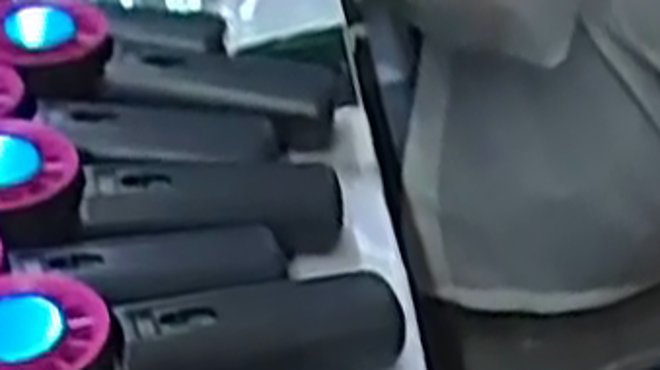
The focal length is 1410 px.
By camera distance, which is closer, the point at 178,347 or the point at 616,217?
the point at 178,347

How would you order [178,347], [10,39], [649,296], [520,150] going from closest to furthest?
[178,347] < [10,39] < [520,150] < [649,296]

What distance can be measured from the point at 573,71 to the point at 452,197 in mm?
112

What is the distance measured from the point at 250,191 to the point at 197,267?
6.1 centimetres

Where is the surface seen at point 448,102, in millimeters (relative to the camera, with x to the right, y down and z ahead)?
(68, -47, 805)

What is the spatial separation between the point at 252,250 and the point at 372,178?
0.368 feet

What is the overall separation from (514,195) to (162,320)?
1.263 ft

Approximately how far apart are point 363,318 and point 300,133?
137 mm

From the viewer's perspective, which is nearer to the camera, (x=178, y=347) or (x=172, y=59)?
(x=178, y=347)

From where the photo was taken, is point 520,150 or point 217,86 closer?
point 217,86

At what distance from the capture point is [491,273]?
872 millimetres

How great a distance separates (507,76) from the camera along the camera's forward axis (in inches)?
29.77

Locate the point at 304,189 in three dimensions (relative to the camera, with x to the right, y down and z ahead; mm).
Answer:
(-10, 2, 562)

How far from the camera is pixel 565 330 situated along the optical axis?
942mm

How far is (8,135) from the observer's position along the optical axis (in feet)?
1.769

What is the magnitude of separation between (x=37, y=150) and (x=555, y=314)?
455 millimetres

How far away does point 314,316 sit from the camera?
19.23 inches

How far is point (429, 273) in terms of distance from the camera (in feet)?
2.908

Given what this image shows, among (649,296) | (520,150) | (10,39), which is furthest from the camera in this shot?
(649,296)

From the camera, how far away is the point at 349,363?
1.616 ft

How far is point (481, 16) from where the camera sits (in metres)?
0.741

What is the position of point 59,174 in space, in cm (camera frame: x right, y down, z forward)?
(-10.1, -0.4, 52.7)

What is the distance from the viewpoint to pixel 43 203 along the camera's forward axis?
52.0cm
